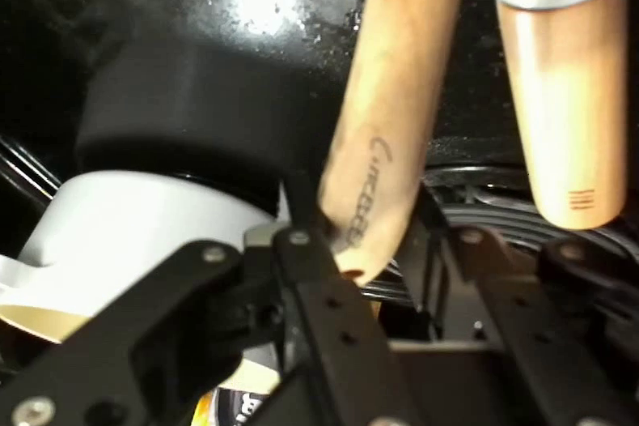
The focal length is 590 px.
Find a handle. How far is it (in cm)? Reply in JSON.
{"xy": [382, 133], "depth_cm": 13.7}
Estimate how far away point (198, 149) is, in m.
0.41
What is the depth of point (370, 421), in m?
0.07
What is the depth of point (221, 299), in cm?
11.4
